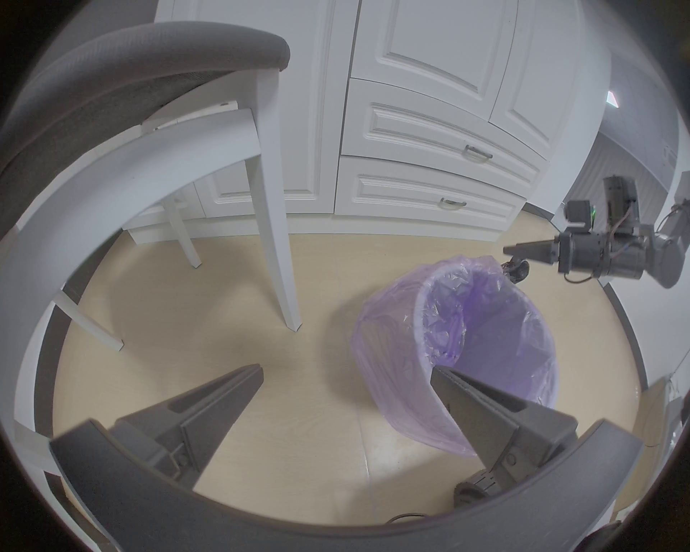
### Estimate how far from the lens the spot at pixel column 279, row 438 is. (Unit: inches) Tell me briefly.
10.0 in or so.

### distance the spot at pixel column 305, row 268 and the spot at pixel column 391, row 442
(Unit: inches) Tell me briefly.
Close to 17.9 in.

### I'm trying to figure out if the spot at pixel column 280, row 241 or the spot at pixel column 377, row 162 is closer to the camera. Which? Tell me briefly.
The spot at pixel column 280, row 241, I think.

